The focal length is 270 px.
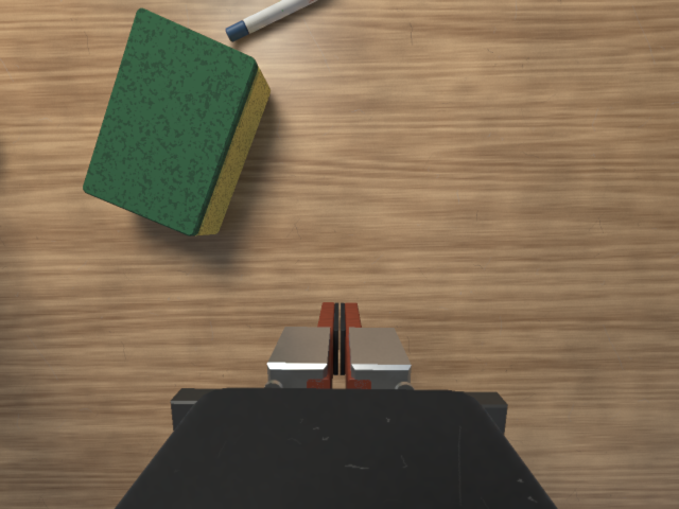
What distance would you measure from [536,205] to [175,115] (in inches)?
9.78

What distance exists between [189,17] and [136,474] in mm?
356

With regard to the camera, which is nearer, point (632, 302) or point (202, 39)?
point (202, 39)

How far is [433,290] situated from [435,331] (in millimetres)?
33

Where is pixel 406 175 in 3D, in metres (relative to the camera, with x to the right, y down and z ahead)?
(0.049, -0.058, 0.196)

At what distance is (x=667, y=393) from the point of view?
0.214 metres

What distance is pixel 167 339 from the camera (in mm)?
212

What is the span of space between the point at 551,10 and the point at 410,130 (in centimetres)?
12.2

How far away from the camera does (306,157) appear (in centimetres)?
19.5

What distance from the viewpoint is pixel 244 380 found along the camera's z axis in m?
0.215

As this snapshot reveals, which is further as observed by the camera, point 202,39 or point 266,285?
point 266,285

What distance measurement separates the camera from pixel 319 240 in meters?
0.202

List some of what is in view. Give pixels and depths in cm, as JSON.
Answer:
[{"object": "sponge", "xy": [176, 126], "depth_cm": 15.9}]

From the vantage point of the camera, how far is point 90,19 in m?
0.186

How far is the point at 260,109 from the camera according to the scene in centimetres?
18.4

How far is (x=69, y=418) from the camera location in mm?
220

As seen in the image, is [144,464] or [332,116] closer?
[332,116]

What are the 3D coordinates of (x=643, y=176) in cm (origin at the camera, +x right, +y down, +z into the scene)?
(22.0, -5.7, 19.5)
